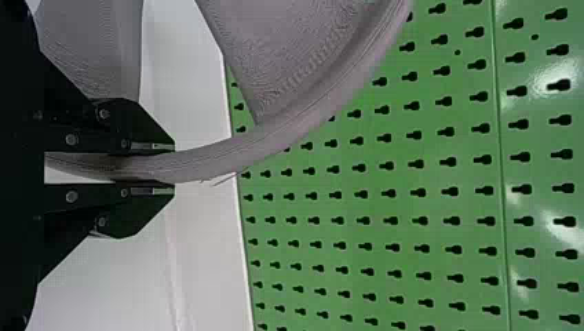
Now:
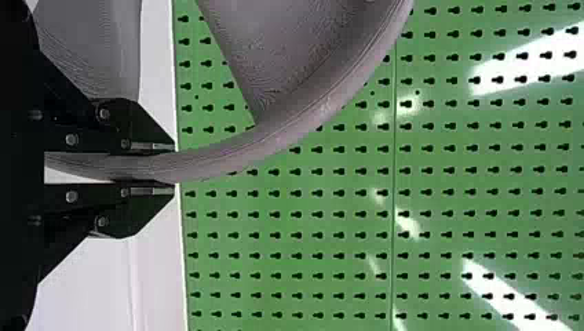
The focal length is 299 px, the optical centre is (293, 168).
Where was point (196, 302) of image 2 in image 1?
[261, 316]
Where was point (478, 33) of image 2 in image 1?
out of view
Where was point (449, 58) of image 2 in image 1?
out of view
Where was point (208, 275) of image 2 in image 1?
[272, 286]
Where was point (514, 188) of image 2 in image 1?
out of view
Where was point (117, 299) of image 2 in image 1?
[159, 308]
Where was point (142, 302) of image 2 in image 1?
[191, 312]
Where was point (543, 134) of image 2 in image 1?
out of view
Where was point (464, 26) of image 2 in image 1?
out of view
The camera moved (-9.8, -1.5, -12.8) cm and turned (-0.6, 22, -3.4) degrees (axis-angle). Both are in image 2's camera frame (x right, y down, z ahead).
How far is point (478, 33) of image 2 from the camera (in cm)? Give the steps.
Same point in image 1: out of view, so can't triangulate
Estimated depth ≈ 64.8 cm
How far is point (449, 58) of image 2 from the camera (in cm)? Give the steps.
Same point in image 1: out of view, so can't triangulate
Estimated depth ≈ 65.4 cm
